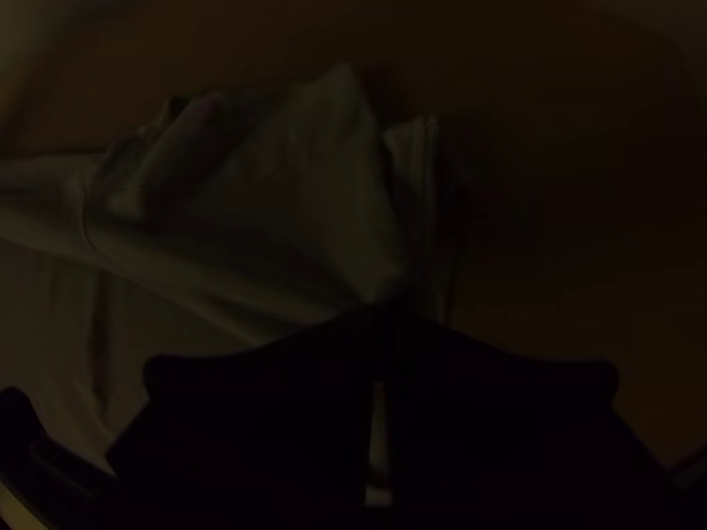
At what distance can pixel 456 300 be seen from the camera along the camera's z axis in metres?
0.16

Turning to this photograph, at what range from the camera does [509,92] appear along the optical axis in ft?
0.58

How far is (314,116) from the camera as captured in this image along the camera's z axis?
0.15m

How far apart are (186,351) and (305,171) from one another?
4.03 inches

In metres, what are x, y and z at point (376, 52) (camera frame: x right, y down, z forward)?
(0.013, -0.136, 0.186)

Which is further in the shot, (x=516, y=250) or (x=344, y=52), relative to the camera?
(x=344, y=52)

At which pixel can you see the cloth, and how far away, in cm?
[275,196], 14.5 cm

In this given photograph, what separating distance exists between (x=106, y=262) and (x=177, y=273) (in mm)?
54

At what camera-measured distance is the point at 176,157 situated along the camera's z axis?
143 mm

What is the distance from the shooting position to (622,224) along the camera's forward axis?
161mm

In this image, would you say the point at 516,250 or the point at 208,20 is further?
the point at 208,20

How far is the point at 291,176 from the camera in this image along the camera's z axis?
0.475ft

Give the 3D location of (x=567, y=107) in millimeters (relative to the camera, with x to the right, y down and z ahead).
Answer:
(142, -102, 173)

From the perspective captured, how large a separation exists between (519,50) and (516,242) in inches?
5.63

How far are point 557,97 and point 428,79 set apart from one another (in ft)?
0.30

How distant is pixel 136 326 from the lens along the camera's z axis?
0.15 metres

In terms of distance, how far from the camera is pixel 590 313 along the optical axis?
15.7 centimetres

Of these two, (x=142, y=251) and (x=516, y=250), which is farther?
(x=516, y=250)
